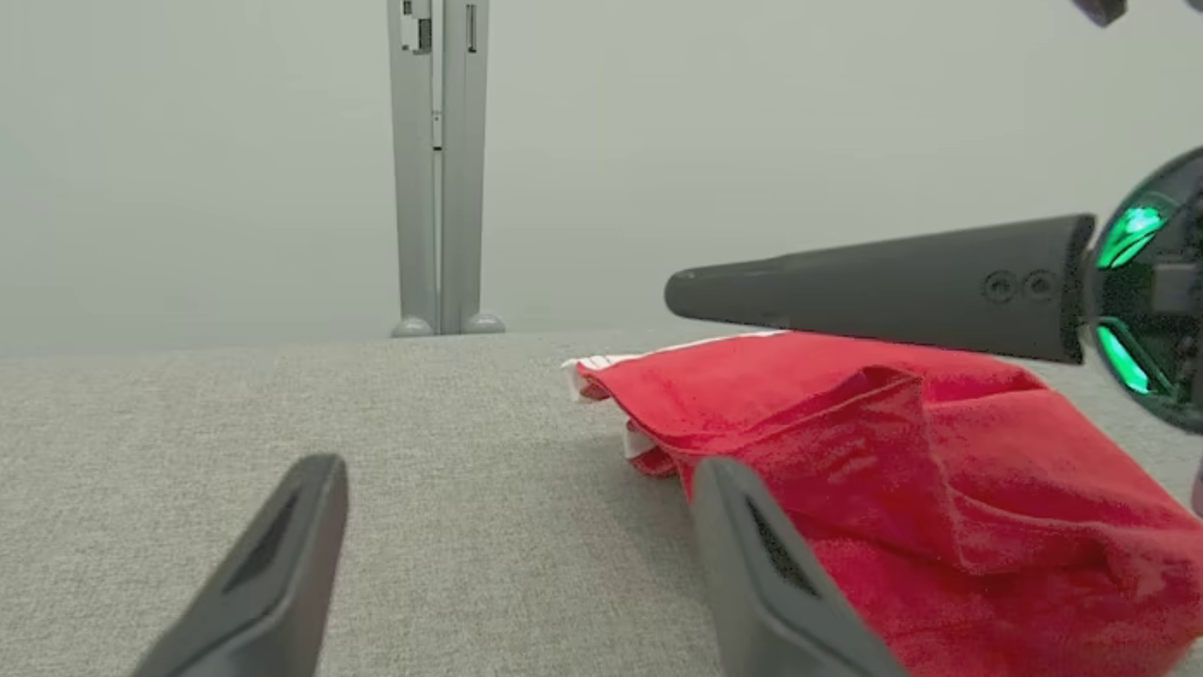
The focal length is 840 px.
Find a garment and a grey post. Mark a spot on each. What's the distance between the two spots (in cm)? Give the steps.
Garment: pixel (996, 536), depth ≈ 23.3 cm
Grey post: pixel (435, 88), depth ≈ 67.9 cm
Offset in the image plane ≈ 36.2 cm
Depth offset = 67.9 - 23.3 = 44.6 cm
Distance = √(offset in the image plane² + depth offset²) = √(36.2² + 44.6²) = 57.4 cm
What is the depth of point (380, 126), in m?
0.69
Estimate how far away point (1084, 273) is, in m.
0.15
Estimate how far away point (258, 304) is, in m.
0.75
